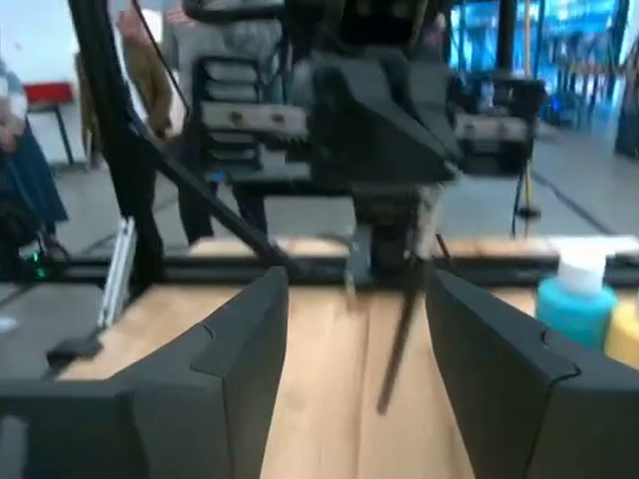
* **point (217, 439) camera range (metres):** 0.06
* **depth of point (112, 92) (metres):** 0.55
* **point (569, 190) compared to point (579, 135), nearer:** point (569, 190)
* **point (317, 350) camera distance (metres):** 0.48
